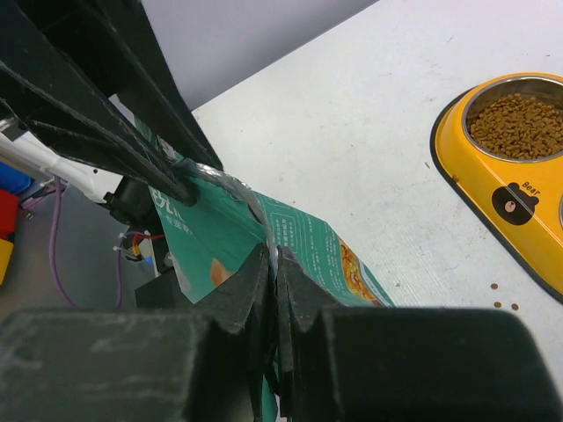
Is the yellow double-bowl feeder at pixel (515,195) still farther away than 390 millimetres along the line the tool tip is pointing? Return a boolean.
false

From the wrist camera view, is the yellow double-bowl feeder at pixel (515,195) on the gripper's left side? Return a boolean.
false

